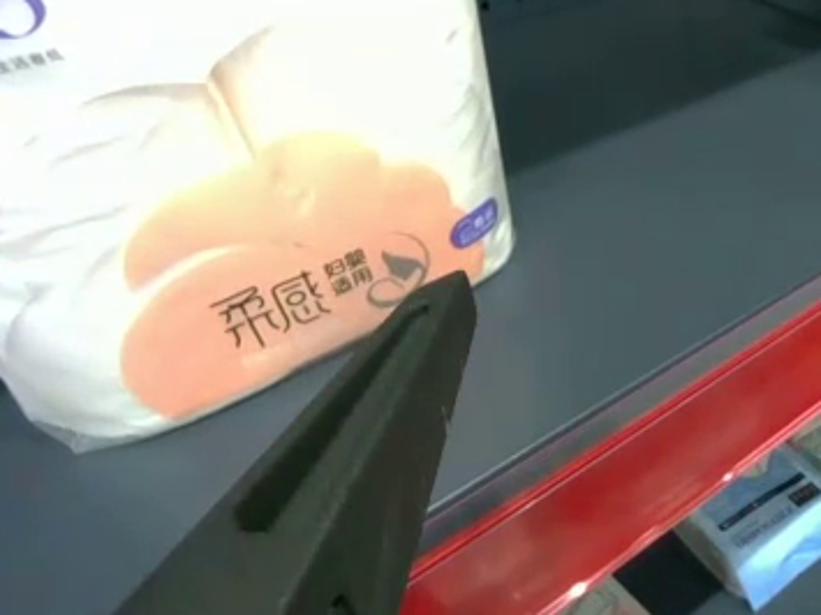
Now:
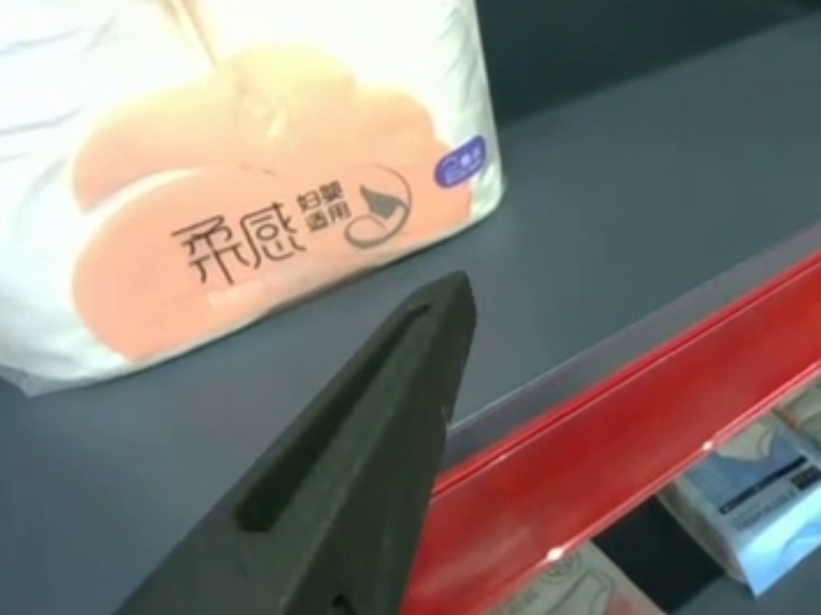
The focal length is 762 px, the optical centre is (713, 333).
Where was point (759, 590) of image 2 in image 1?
[758, 605]
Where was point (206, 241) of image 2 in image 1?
[241, 310]
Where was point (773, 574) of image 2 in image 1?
[771, 589]
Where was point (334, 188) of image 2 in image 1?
[357, 255]
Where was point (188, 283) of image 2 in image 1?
[224, 347]
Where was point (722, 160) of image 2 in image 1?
[722, 212]
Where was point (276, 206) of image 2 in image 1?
[304, 275]
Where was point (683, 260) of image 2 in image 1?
[685, 316]
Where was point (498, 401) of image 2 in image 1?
[514, 459]
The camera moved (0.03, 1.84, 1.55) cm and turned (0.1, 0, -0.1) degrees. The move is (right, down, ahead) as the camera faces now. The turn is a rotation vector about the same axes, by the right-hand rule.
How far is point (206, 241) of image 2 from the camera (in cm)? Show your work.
Match in image 1: (241, 310)
Lens distortion: small
Corrected for the turn = (241, 310) rotated by (-0.1, 0, 0.1) degrees = (241, 311)
Parallax in y = 311 - 241 = 70 px
Pixels from centre = 311 - 333 = -22 px
Depth = (focal length × move down - pixels from centre × move ahead) / parallax = (762 × 1.84 - (-22) × 1.55) / 70 = (1402.08 - (-34.1)) / 70 = 1436.18 / 70 = 20.5 cm
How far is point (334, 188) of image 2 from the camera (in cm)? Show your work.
Match in image 1: (357, 255)
Lens distortion: small
Corrected for the turn = (357, 255) rotated by (-0.1, 0, 0.1) degrees = (357, 256)
Parallax in y = 256 - 188 = 68 px
Pixels from centre = 256 - 333 = -77 px
Depth = (focal length × move down - pixels from centre × move ahead) / parallax = (762 × 1.84 - (-77) × 1.55) / 68 = (1402.08 - (-119.35)) / 68 = 1521.43 / 68 = 22.4 cm
